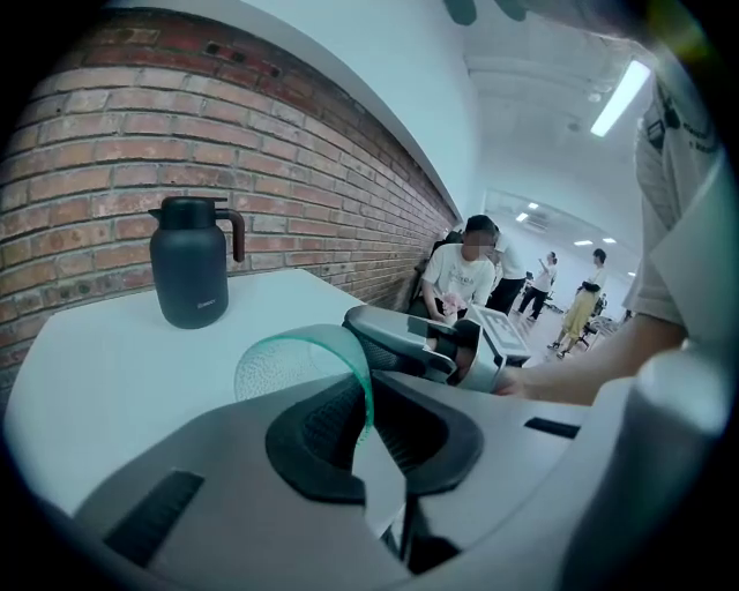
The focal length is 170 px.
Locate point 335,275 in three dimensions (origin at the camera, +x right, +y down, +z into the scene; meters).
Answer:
(-0.151, -0.076, 0.803)

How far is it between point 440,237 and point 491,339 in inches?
88.86

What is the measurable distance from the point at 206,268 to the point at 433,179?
1411 millimetres

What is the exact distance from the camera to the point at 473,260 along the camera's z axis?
1.034 meters

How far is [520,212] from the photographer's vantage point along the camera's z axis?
109.74 inches

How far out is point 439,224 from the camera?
1841mm

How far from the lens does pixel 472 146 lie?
58.06 inches

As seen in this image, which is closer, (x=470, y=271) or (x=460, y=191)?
(x=470, y=271)

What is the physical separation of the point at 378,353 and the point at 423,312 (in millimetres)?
1145

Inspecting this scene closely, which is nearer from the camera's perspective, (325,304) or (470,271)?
(325,304)

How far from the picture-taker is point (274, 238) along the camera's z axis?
503 mm

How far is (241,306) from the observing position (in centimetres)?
33.0

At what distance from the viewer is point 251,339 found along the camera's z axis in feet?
0.845

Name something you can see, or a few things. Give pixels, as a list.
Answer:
- kettle (193, 262)

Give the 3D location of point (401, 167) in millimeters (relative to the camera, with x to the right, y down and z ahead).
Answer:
(195, -720, 879)

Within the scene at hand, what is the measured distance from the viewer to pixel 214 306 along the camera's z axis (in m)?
0.245

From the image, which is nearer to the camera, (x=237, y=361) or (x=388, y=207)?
(x=237, y=361)

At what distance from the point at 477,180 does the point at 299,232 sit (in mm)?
3063
